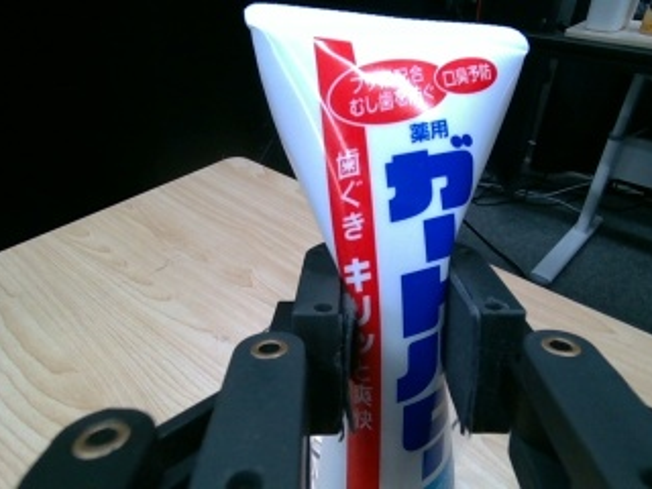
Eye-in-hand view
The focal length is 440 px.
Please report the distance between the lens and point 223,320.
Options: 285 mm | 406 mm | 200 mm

406 mm

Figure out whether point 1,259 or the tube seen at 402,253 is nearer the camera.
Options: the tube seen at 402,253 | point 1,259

the tube seen at 402,253

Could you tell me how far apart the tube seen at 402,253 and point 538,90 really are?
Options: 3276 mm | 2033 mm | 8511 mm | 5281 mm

2033 mm

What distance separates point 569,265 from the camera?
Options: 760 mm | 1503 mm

1503 mm

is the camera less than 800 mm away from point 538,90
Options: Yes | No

No

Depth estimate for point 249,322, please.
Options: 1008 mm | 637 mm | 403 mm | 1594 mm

403 mm

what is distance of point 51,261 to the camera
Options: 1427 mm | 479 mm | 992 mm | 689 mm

479 mm

